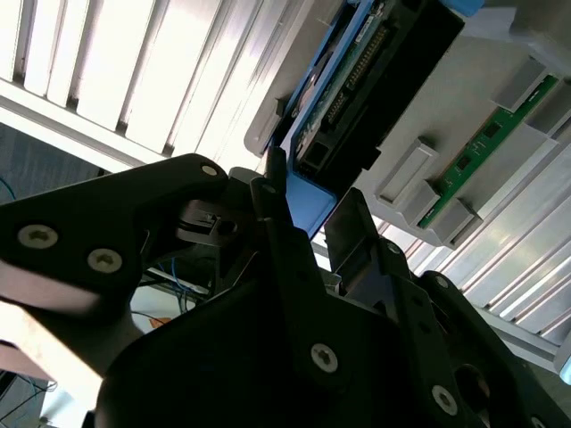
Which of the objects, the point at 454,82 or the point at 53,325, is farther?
the point at 454,82

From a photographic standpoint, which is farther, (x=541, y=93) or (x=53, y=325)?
(x=541, y=93)

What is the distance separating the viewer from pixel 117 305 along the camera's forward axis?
0.064 m

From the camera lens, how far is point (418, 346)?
0.246 feet

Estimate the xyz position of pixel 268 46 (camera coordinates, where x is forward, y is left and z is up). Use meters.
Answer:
(0.248, 0.011, 0.116)

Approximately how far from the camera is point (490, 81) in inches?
9.80

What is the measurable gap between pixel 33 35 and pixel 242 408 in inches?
11.85

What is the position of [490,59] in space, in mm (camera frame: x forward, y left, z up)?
(242, -143, 106)

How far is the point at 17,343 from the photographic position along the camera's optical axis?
6.5 centimetres

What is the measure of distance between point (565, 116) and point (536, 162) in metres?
0.054

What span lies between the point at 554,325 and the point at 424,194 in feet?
0.808

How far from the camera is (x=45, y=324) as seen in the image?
0.061m

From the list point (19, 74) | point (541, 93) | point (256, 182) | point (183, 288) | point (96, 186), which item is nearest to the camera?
point (96, 186)

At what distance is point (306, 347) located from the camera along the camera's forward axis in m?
0.063

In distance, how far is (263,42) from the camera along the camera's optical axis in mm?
246

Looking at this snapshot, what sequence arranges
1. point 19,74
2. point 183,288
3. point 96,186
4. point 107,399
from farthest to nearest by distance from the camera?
1. point 183,288
2. point 19,74
3. point 96,186
4. point 107,399

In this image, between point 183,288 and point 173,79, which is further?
point 183,288

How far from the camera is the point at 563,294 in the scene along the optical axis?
35.8 centimetres

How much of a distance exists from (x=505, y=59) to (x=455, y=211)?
0.388 feet

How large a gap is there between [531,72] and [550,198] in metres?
0.123

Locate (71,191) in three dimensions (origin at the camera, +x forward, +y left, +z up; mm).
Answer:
(76, 46, 4)

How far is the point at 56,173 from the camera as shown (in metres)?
1.222

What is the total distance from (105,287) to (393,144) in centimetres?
25.0
